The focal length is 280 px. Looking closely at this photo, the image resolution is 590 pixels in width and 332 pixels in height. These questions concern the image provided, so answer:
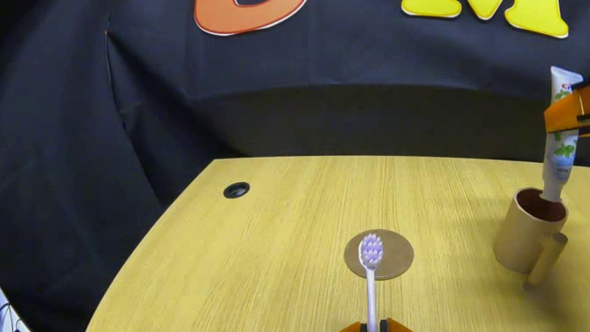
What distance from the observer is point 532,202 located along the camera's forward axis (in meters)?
0.24

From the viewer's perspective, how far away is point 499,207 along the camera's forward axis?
1.162 feet

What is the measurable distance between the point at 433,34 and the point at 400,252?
1.491 ft

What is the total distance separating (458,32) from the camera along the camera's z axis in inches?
16.17

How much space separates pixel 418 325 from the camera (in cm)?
21.1

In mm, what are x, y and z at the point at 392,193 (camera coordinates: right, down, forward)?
(165, 53, 446)

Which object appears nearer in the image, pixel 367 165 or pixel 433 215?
pixel 433 215

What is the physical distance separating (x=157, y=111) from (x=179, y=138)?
0.329ft

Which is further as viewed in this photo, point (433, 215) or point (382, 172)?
point (382, 172)

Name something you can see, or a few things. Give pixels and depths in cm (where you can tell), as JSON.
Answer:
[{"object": "round brown coaster", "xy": [391, 258]}, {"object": "toothpaste", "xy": [559, 153]}, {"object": "tan cup", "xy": [528, 233], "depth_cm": 21.4}, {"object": "toothbrush", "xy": [371, 301]}]

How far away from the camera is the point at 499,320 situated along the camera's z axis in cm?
18.3

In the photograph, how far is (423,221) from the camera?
1.191 ft

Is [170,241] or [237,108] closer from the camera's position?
[170,241]

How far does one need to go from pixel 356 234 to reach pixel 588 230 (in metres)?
0.41

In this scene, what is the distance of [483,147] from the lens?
0.51 m

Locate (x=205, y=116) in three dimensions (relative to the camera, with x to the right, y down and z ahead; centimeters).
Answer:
(-21.4, -13.4, 61.6)

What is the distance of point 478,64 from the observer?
42.2 cm

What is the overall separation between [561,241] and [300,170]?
1.560 feet
